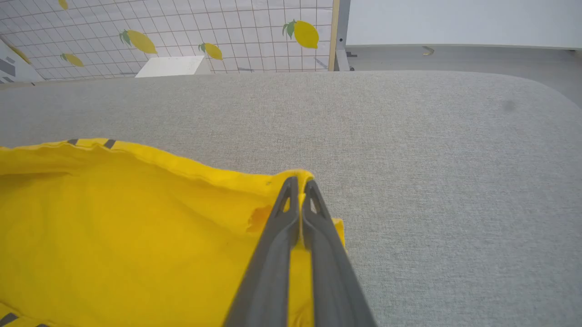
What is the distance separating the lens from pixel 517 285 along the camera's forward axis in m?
0.158

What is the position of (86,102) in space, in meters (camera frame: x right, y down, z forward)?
(-0.306, -0.089, 0.325)

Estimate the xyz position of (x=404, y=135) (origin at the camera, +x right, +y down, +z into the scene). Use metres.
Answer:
(0.123, -0.029, 0.243)

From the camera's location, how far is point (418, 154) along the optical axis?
0.743 feet

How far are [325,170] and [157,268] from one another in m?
0.163

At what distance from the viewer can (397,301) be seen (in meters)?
0.155

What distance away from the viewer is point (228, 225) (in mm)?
179

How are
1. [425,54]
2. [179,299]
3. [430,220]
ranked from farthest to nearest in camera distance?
[425,54] → [430,220] → [179,299]

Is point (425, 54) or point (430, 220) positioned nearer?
point (430, 220)

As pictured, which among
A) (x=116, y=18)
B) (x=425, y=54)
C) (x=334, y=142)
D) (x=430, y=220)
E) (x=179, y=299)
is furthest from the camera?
(x=425, y=54)

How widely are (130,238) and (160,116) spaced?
0.164 m

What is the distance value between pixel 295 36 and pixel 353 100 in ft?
1.907

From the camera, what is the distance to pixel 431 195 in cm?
19.9

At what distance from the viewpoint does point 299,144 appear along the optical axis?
241 mm

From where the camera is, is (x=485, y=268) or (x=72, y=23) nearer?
(x=485, y=268)

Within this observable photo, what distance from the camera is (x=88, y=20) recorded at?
0.742m

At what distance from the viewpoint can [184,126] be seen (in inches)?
10.67

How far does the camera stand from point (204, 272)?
170 mm

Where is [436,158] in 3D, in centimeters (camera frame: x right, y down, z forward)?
(14.5, -0.4, 22.3)

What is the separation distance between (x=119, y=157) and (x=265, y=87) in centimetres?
19.9

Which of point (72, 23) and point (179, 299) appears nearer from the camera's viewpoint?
point (179, 299)

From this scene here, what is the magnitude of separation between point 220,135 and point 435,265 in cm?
23.6

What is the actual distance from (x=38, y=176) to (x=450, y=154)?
0.423m
